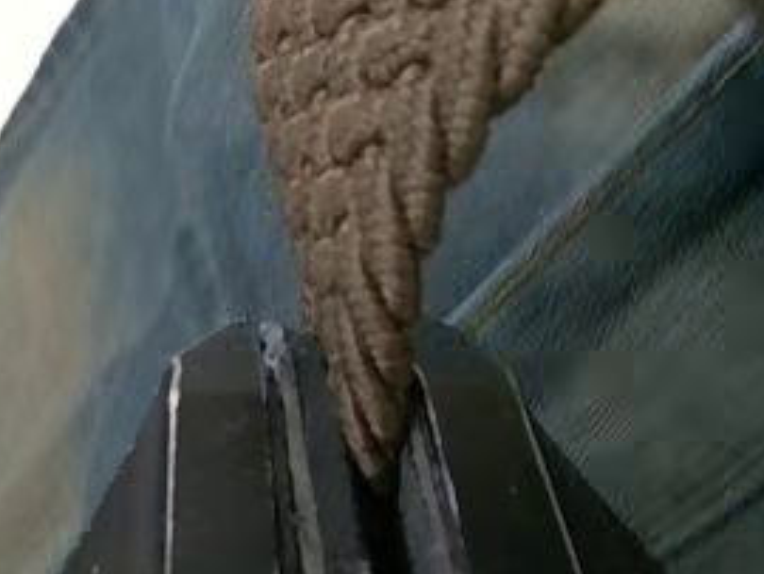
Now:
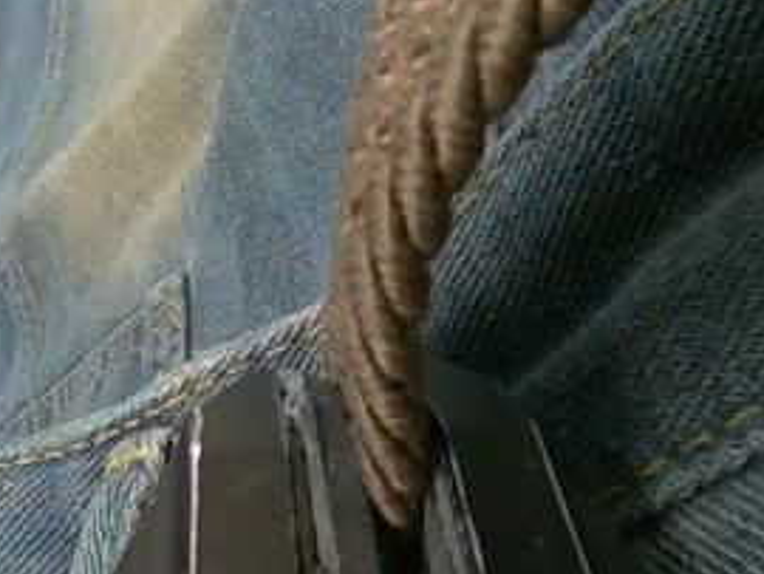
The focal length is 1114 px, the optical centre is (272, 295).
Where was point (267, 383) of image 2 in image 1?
on the gripper
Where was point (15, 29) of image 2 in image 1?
out of view
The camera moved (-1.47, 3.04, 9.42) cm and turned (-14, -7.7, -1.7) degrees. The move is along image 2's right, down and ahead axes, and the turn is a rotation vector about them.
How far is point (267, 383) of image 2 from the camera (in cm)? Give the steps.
Same point in image 1: it moves with the camera, so can't triangulate
Depth: about 8.3 cm
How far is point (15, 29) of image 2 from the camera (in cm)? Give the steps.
Same point in image 1: out of view, so can't triangulate
Depth: about 35.8 cm
